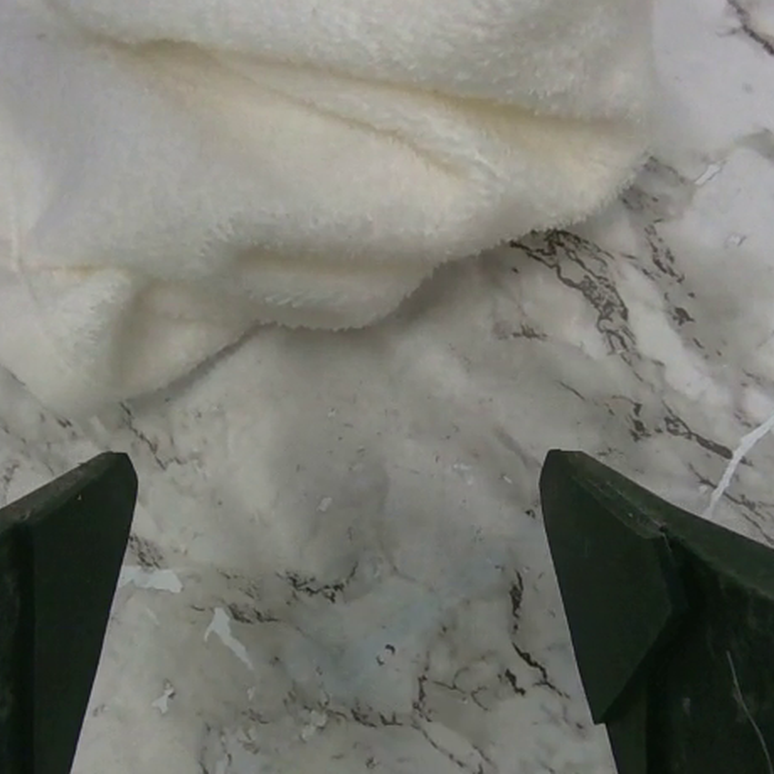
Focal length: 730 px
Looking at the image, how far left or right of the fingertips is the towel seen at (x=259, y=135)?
left 19 millimetres
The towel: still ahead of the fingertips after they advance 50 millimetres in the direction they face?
yep
